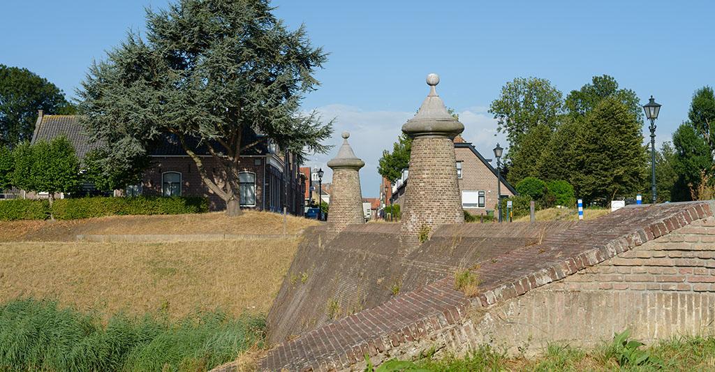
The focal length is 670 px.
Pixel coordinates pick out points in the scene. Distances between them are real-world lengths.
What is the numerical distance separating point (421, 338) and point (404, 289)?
5611 millimetres

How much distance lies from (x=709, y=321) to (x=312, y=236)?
22.8m

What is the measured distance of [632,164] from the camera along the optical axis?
4747 cm

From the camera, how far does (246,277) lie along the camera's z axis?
1136 inches

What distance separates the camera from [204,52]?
114ft

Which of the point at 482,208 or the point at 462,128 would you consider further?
the point at 482,208

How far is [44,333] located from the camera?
56.0 ft

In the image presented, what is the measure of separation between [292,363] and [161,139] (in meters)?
32.8

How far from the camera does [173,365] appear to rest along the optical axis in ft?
49.5

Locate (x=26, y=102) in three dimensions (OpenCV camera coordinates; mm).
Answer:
(-33651, -8528, 68062)

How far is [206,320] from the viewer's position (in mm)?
20609

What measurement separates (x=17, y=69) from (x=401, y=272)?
217 ft

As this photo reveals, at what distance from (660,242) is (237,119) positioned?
29.9 metres

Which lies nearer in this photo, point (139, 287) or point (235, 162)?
point (139, 287)

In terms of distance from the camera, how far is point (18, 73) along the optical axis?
67.9m

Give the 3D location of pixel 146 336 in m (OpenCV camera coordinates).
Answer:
(-5.50, 3.91, 17.41)

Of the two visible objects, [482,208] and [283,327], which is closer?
[283,327]

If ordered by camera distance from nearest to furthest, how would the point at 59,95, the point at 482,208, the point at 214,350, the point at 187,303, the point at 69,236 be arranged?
the point at 214,350 → the point at 187,303 → the point at 69,236 → the point at 482,208 → the point at 59,95

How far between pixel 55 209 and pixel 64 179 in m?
1.80

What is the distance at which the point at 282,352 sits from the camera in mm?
8602

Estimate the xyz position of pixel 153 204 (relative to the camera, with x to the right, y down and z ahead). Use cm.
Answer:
(-1172, 105, 3850)

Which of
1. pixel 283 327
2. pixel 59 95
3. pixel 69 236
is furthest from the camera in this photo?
pixel 59 95

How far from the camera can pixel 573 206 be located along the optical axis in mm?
33562
